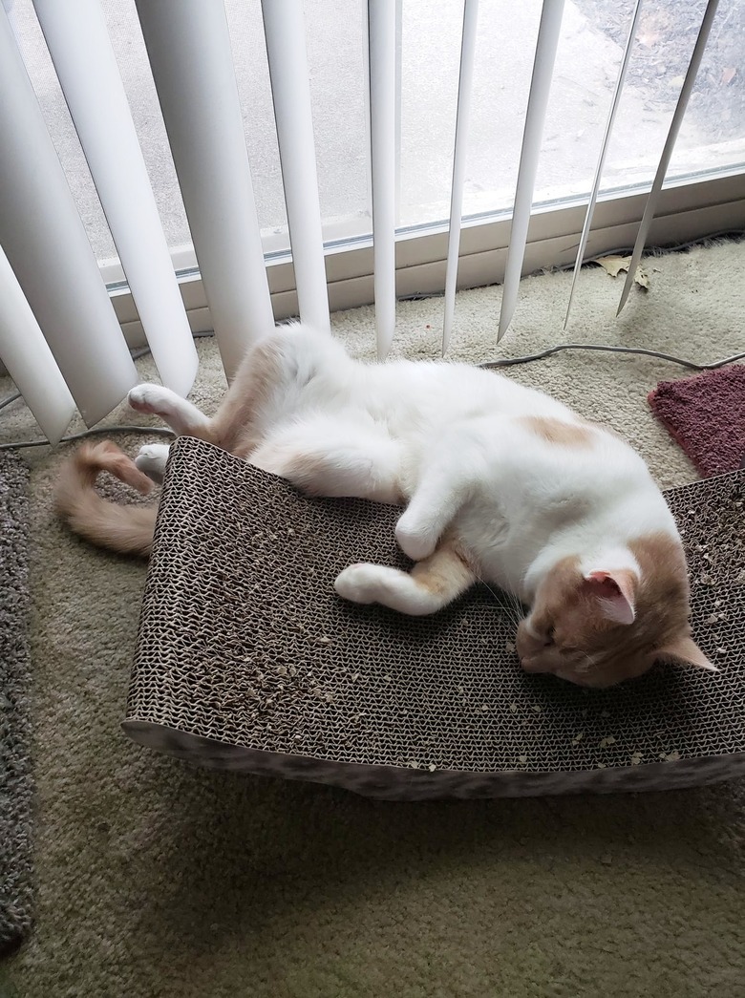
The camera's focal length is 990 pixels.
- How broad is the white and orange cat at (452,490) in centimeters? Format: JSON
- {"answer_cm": 19.0}
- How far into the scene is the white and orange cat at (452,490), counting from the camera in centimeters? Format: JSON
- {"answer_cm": 73.2}
